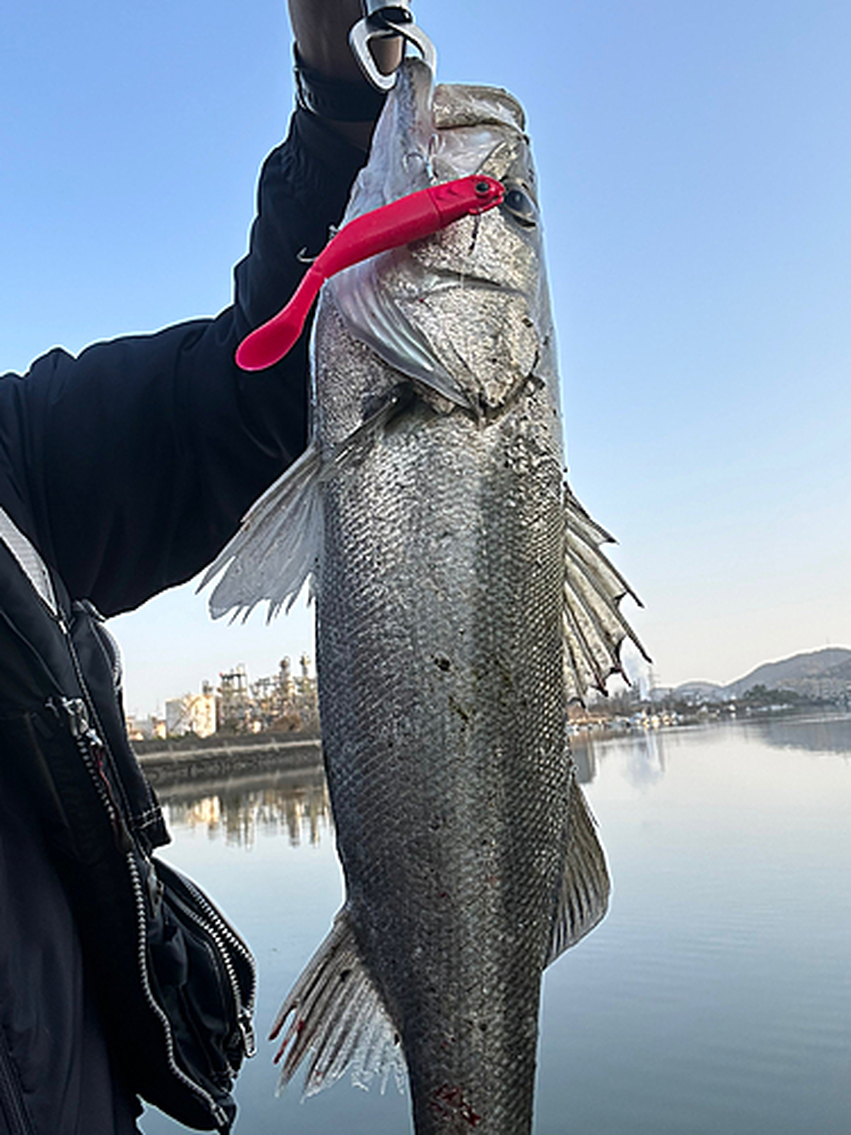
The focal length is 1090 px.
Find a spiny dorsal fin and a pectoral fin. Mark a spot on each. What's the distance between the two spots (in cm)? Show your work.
Spiny dorsal fin: at (591, 604), depth ≈ 56.0 cm
Pectoral fin: at (289, 525), depth ≈ 50.3 cm
Offset across the image ≈ 15.2 cm
Depth offset = 56.0 − 50.3 = 5.7 cm
Straight-line distance = √(offset across the image² + depth offset²) = √(15.2² + 5.7²) = 16.2 cm
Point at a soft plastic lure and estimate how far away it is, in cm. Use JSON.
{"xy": [368, 246], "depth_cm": 47.0}
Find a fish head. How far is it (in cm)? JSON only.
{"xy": [464, 264], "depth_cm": 52.4}
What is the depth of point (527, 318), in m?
0.529
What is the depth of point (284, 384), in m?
0.610
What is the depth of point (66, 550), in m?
0.623
